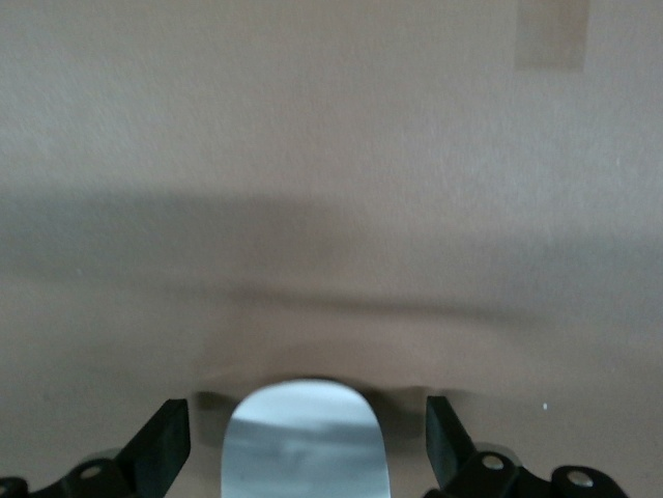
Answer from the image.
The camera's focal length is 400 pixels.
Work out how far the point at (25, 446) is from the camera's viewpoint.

~0.153 meters

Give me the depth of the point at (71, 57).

~0.134 meters

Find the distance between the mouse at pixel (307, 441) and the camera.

~0.146 meters

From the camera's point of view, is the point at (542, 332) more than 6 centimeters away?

yes

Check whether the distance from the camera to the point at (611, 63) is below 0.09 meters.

no

